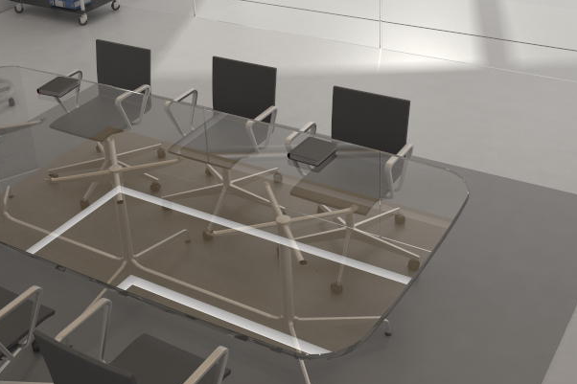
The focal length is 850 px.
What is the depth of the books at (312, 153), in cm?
391.0
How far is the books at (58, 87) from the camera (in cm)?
476.4
